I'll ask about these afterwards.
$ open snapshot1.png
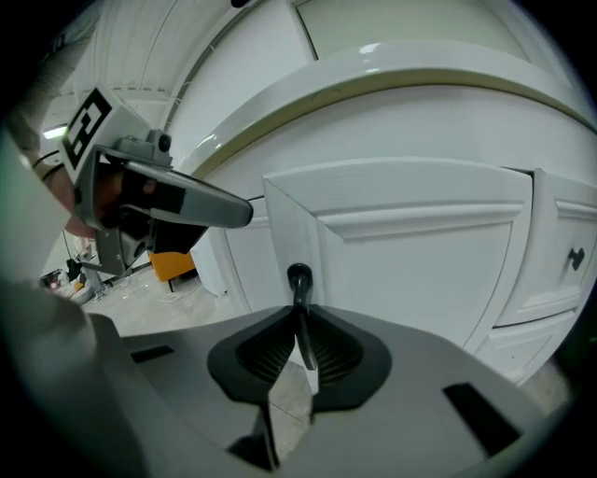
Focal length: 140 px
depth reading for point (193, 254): 104.8 cm
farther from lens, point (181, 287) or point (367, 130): point (181, 287)
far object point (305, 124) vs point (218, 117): point (218, 117)
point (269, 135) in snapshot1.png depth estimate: 17.8 cm
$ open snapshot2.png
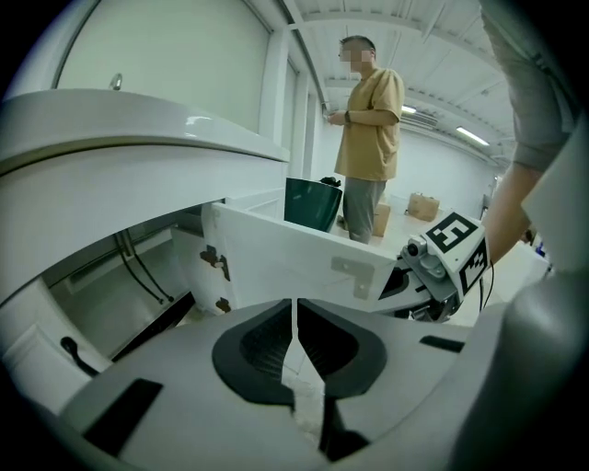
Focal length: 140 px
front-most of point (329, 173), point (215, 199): point (215, 199)
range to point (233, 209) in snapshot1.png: 10.6 cm
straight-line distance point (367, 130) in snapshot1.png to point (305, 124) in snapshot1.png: 7.5 cm
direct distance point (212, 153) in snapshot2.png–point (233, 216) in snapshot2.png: 11.8 cm
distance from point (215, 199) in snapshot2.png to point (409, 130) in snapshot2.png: 565.6 cm
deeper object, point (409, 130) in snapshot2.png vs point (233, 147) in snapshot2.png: point (409, 130) in snapshot2.png
